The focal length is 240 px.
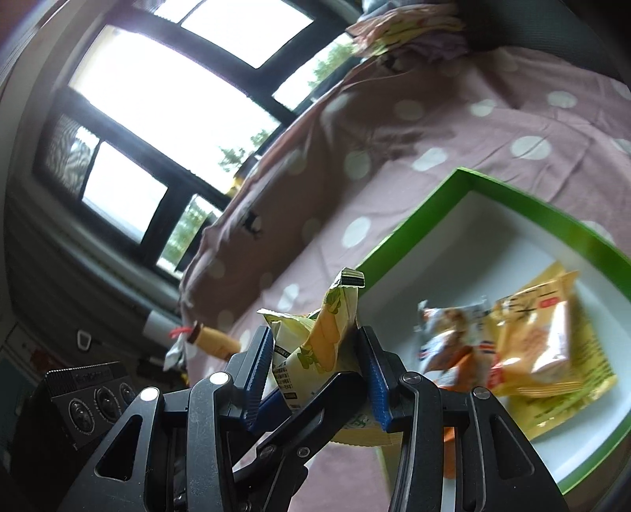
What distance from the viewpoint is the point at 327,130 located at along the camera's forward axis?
0.520 metres

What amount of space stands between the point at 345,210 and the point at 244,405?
48.4 cm

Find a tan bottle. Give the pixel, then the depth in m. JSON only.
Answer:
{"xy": [217, 341], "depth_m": 0.545}

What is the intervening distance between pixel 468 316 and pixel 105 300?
5.657ft

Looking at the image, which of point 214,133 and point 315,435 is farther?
point 214,133

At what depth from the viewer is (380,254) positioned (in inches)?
9.86

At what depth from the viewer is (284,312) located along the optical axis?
1.603 ft

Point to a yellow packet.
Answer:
(548, 347)

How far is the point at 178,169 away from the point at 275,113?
1.890 feet

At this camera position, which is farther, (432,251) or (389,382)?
(432,251)

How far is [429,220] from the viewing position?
9.22 inches

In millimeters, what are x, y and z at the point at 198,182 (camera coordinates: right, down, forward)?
(-613, -460, 1133)

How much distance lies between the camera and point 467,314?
15.9 cm

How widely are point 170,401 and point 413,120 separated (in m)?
0.576

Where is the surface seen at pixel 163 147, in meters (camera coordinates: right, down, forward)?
(-0.821, -0.670, 1.022)

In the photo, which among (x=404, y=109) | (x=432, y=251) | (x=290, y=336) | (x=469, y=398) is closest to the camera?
(x=469, y=398)

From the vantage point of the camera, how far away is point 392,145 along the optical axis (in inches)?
17.34

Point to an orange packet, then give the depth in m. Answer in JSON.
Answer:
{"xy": [446, 347], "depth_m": 0.152}

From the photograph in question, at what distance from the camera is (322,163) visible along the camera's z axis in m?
0.553

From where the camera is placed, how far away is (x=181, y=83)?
85.8cm
